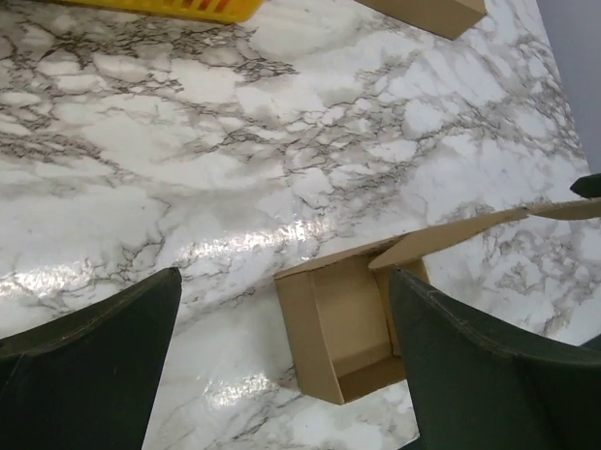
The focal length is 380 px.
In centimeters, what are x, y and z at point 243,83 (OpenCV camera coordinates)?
(-5.3, -13.1, 35.2)

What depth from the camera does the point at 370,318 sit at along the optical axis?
0.361 m

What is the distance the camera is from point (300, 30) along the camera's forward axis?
1.311 ft

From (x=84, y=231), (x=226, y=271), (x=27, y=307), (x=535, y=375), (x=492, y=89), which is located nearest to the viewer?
(x=535, y=375)

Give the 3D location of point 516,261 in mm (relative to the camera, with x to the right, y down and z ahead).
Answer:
(281, 48, 492)

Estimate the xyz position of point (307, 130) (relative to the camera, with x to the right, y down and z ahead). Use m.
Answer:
(0.007, -0.094, 0.375)

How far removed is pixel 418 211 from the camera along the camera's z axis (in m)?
0.425

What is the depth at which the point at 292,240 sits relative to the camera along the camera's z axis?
341 millimetres

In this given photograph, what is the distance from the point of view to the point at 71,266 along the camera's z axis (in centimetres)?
25.5

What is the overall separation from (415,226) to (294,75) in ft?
0.672

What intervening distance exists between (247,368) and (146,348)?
0.195m

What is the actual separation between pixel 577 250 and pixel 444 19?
0.393 m

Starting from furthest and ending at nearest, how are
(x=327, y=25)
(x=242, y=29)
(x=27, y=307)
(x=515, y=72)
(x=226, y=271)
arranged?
1. (x=515, y=72)
2. (x=327, y=25)
3. (x=242, y=29)
4. (x=226, y=271)
5. (x=27, y=307)

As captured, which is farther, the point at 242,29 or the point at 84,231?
the point at 242,29

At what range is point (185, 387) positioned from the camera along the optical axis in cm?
27.3

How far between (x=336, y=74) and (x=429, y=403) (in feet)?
1.225

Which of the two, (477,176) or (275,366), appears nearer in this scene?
(275,366)

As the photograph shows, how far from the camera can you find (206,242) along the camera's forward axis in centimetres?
30.3

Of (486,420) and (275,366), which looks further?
(275,366)

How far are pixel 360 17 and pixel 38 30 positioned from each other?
330mm

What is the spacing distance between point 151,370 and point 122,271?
16.9cm

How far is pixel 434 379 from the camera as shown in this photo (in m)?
0.100

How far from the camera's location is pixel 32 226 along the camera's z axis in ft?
0.817
